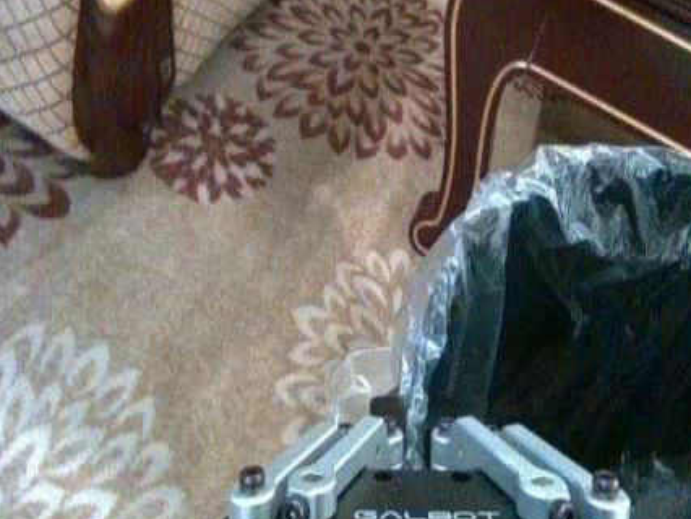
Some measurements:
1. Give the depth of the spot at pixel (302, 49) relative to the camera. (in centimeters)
111.9
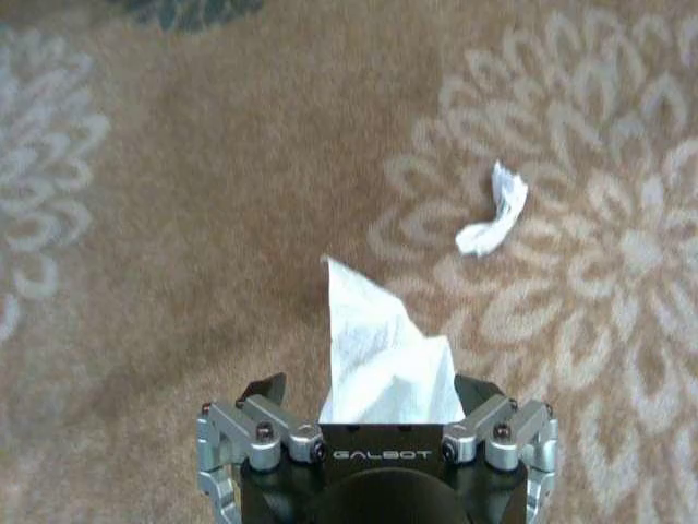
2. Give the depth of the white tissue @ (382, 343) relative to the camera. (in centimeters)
28.3
